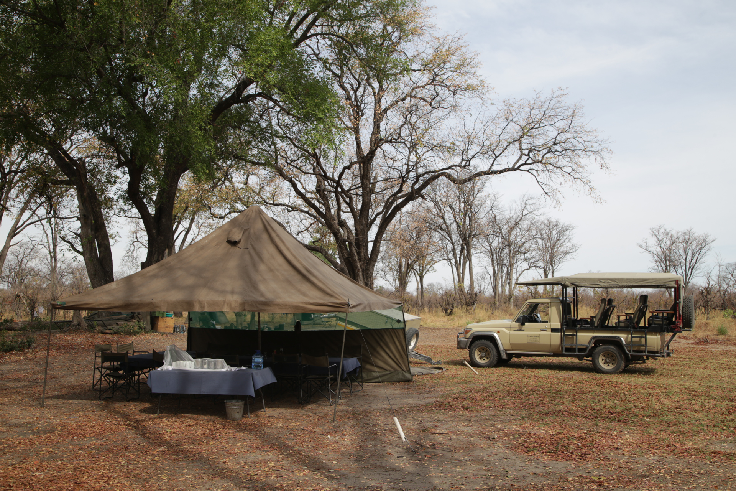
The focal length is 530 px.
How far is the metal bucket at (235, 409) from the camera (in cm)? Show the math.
Edges: (234, 399), (234, 420)
Physical span: about 31.1 cm
Apparent span = 420 - 399 = 21 px
Distance from the camera = focal length * physical span / apparent span = 530 * 31.1 / 21 = 784.9 cm
